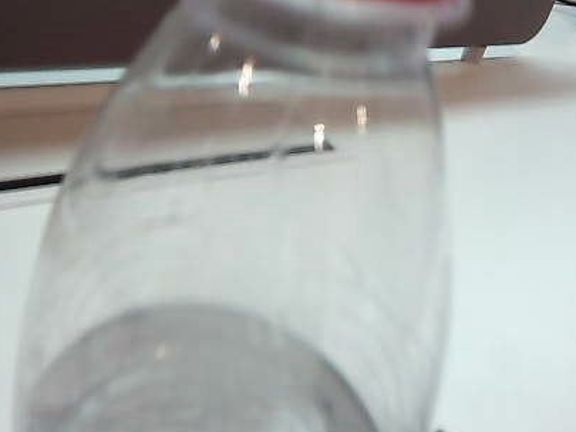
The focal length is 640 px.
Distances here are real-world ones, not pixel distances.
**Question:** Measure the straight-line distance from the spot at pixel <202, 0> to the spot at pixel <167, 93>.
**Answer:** 8.3 centimeters

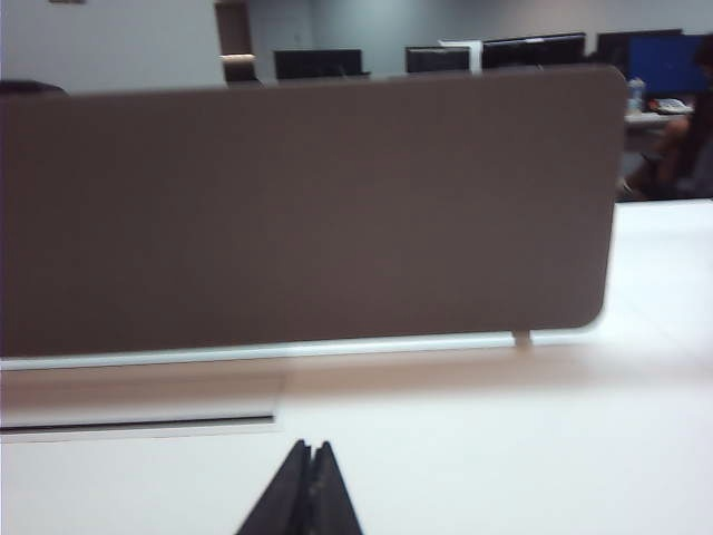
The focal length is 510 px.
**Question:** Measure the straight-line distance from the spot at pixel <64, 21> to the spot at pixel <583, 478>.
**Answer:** 254.6 centimeters

